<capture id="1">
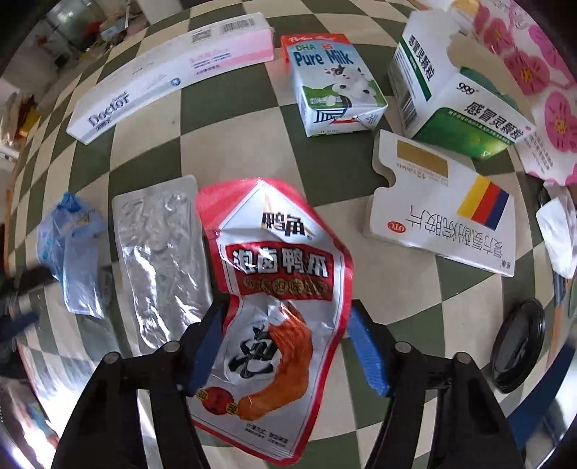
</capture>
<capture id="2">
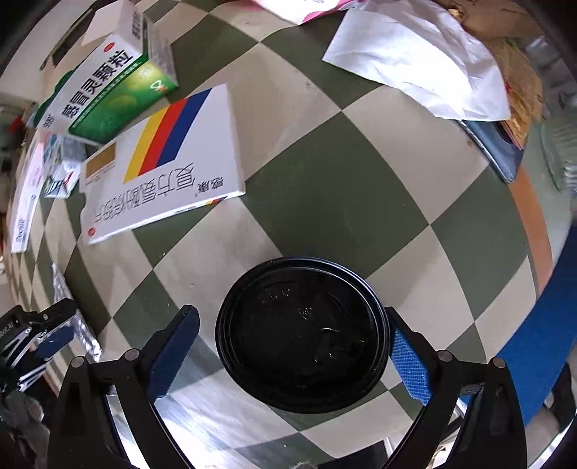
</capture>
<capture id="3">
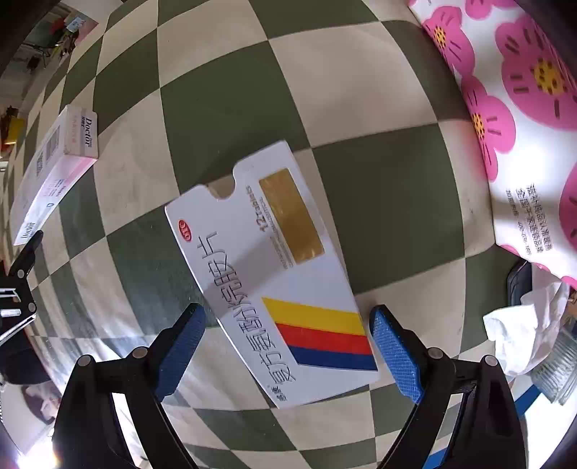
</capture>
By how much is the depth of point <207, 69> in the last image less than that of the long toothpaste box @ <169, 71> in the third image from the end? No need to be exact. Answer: 2 cm
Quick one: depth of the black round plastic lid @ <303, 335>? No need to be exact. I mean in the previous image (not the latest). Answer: 10 cm
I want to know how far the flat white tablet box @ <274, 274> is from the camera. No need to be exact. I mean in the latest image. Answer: 11 cm
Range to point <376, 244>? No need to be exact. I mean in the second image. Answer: 11 cm
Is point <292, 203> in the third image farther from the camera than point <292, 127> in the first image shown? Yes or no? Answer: no
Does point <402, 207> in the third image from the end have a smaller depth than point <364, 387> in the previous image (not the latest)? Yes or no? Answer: no
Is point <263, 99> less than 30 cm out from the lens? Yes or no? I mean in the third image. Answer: yes
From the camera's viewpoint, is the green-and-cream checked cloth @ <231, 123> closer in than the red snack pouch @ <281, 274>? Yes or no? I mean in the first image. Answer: no
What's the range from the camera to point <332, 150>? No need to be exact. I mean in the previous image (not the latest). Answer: 11 cm
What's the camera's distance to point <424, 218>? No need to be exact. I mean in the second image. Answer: 11 cm
